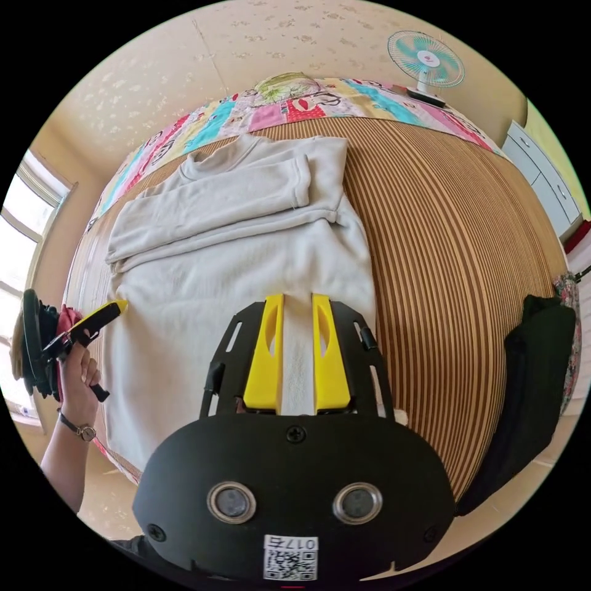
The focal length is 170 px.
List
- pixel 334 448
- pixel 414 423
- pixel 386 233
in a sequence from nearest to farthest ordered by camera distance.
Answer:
pixel 334 448, pixel 414 423, pixel 386 233

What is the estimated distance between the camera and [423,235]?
6.86 inches

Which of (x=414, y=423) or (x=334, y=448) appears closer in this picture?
(x=334, y=448)

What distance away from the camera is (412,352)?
0.146m

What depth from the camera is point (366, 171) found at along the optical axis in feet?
0.700

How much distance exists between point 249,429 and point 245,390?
0.020m

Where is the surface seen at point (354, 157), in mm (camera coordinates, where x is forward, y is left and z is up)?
(225, -102, 244)

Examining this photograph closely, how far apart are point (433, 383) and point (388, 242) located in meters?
0.167

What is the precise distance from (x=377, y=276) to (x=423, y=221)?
11.8 cm

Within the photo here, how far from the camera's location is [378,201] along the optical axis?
0.643ft

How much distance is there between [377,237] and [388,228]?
2.2 cm

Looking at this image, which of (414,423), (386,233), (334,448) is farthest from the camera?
(386,233)

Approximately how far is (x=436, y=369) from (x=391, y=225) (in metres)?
0.175

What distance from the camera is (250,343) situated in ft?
0.271

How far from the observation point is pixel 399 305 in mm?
160

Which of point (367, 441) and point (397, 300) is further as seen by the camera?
point (397, 300)

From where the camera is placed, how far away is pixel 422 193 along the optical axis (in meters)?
0.189

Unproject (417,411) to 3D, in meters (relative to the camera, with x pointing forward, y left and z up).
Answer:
(0.127, -0.125, -0.114)

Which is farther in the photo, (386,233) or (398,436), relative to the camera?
(386,233)

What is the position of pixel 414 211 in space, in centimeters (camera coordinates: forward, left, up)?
(18.4, -16.3, 12.1)

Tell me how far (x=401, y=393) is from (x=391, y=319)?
0.077 m

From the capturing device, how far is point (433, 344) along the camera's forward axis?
0.471 feet

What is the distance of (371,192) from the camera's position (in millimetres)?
201
